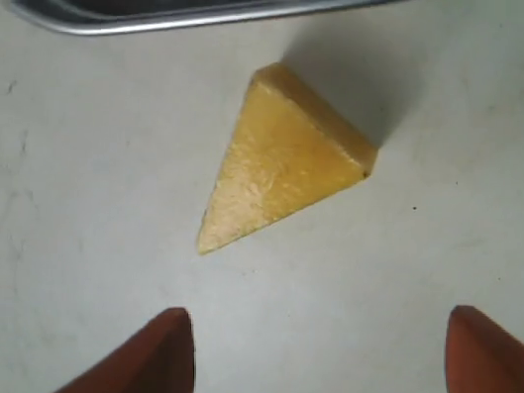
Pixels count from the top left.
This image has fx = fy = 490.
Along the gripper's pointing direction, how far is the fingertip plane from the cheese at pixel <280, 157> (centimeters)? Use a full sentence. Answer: The forward distance from the fingertips along the gripper's axis to the cheese at pixel <280, 157> is 5.3 cm.
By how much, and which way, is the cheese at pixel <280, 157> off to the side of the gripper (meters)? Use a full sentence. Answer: The arm's lateral step to align the jaws with the cheese at pixel <280, 157> is 0.012 m left.
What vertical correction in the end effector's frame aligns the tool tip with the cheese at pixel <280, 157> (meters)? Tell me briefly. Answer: Move the gripper 0.034 m up.
